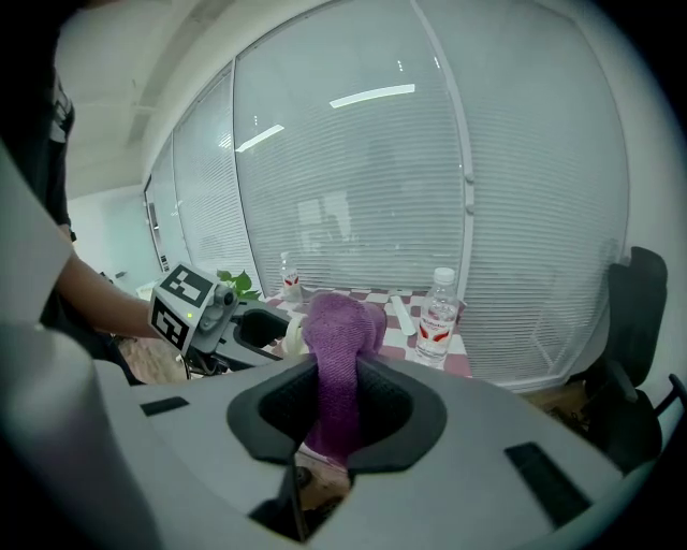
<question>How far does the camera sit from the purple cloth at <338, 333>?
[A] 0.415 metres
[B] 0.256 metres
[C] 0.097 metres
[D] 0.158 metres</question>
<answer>[C]</answer>
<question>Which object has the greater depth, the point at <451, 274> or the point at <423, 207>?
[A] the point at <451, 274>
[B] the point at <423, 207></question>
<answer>[B]</answer>
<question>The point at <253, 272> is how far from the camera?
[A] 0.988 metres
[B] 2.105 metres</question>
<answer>[A]</answer>
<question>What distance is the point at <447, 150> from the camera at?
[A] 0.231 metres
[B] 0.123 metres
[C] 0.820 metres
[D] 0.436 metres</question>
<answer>[D]</answer>
